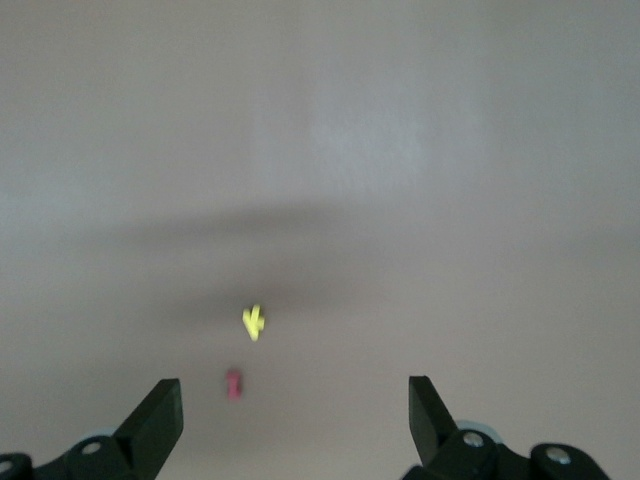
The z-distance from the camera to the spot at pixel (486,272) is 0.476 metres.
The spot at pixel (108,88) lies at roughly 0.443 metres from the camera.
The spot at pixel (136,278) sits 0.480 metres from the camera.
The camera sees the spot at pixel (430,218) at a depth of 0.464 metres.
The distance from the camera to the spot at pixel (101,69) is 0.440 metres.
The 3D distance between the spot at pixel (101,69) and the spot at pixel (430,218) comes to 0.420 metres.
